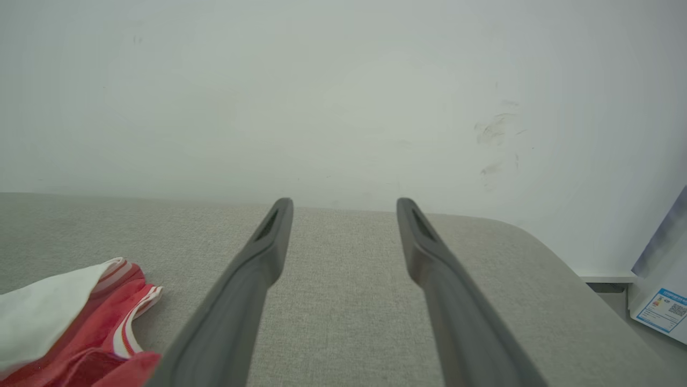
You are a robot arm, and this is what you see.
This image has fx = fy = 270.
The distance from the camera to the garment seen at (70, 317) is 19.3 cm.
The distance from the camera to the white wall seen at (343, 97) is 54.3 cm.
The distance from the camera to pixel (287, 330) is 22.7 cm.
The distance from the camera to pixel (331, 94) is 54.0 cm.
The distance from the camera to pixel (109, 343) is 18.6 cm.
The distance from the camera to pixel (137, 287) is 23.8 cm.
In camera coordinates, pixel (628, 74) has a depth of 51.3 cm.
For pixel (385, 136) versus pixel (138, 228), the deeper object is pixel (385, 136).
